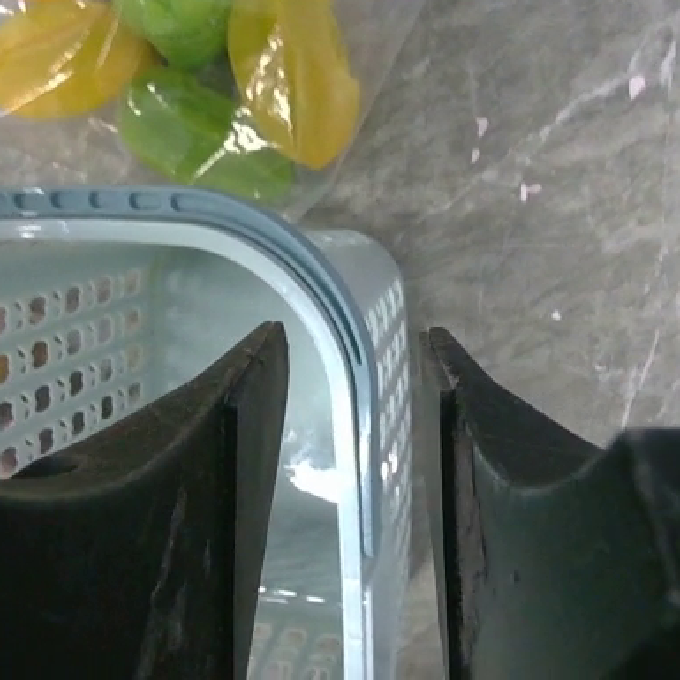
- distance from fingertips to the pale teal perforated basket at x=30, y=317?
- about 9.3 inches
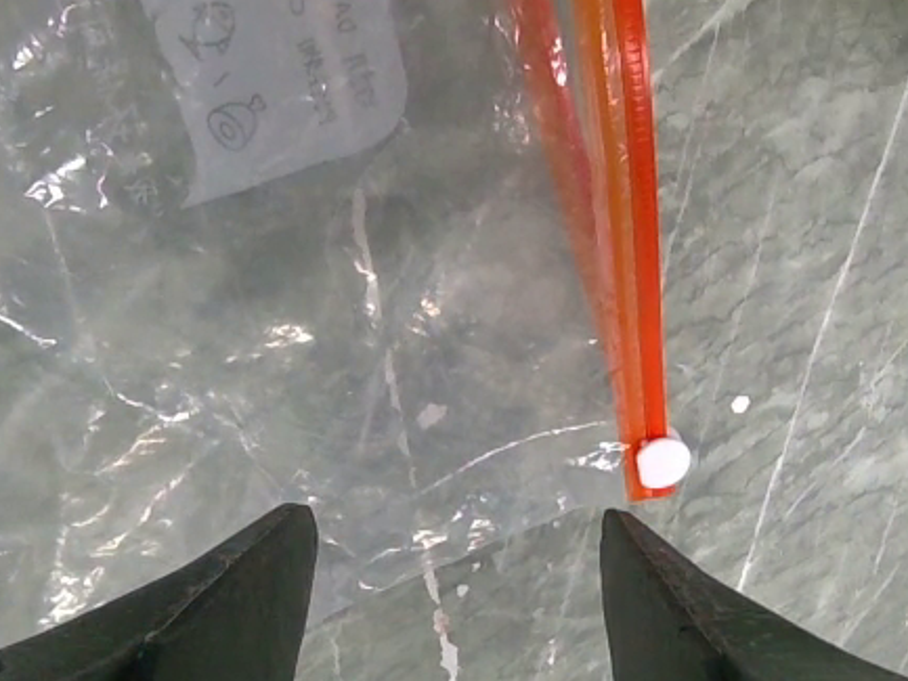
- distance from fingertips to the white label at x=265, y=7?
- about 4.8 inches
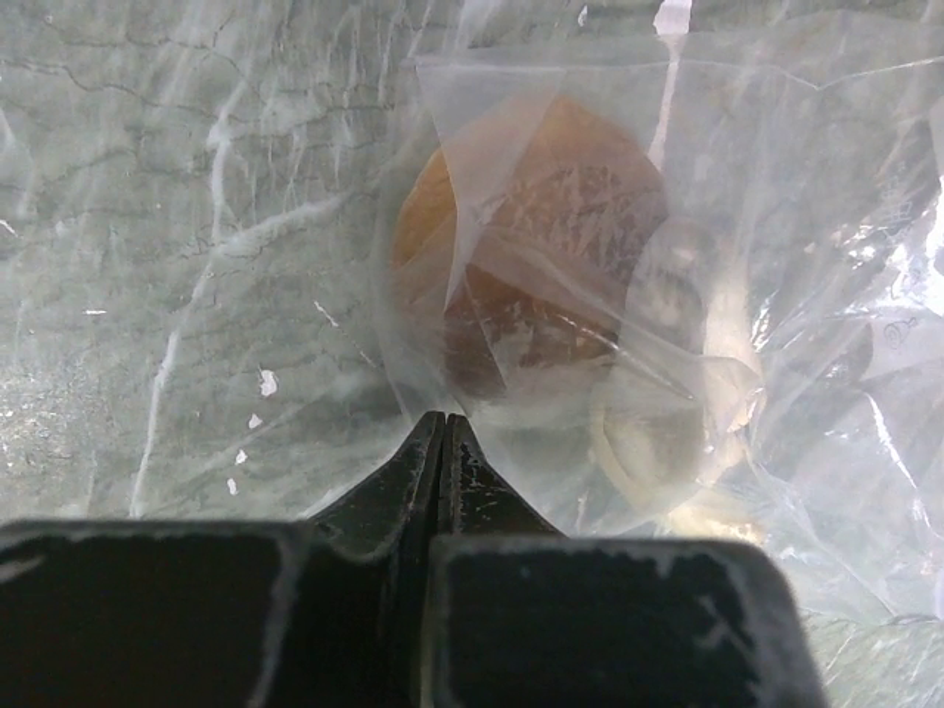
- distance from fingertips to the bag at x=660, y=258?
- about 2.5 inches
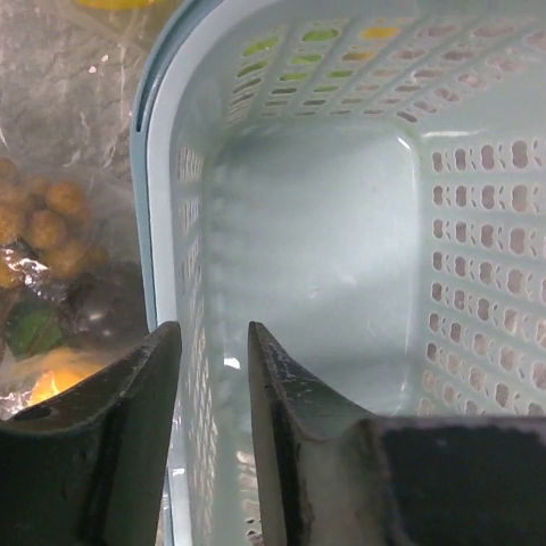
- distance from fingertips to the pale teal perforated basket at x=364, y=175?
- about 8.3 inches
